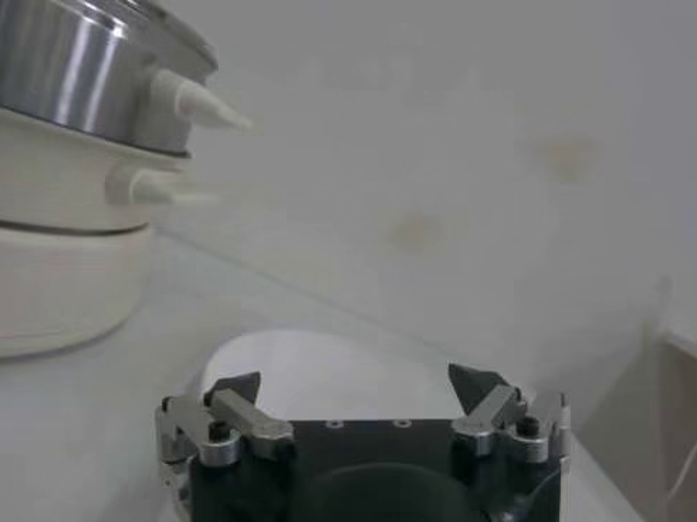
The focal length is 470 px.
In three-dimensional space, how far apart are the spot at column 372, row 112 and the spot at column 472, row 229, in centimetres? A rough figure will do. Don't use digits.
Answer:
twenty-two centimetres
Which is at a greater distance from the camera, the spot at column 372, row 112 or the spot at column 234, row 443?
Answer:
the spot at column 372, row 112
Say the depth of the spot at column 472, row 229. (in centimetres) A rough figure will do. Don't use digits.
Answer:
sixty-seven centimetres
